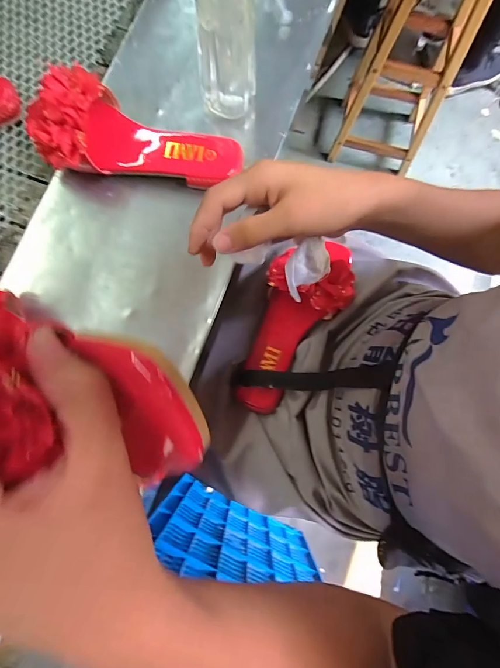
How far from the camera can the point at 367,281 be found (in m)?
0.47

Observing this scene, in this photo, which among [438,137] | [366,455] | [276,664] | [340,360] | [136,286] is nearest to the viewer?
[276,664]

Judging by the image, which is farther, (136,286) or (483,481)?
(136,286)

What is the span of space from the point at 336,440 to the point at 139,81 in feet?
1.68

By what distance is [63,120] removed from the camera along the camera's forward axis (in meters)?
0.35

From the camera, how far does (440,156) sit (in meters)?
1.26

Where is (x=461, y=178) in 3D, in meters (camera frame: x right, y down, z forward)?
(0.792, -0.582, 1.273)

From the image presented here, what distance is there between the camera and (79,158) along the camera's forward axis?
370 millimetres

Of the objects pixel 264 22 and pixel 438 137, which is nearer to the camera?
pixel 264 22

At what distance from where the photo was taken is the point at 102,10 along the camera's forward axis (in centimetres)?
49.6

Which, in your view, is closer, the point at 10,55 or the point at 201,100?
the point at 201,100

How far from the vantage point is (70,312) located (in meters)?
0.39

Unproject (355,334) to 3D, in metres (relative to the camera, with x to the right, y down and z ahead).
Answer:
(0.138, 0.000, 0.445)

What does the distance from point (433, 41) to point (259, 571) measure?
182.5cm

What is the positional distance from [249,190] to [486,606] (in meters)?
0.32

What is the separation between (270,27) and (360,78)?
97.2 centimetres

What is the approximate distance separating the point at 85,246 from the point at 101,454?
0.34m

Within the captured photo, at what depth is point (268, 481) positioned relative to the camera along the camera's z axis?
45.1 centimetres

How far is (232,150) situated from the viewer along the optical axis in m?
0.41

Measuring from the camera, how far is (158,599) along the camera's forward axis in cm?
14.9

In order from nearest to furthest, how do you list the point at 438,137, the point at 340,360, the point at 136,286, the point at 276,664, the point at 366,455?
the point at 276,664 < the point at 366,455 < the point at 136,286 < the point at 340,360 < the point at 438,137

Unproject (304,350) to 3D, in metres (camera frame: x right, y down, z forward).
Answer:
(0.073, 0.022, 0.457)

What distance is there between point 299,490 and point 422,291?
314 mm
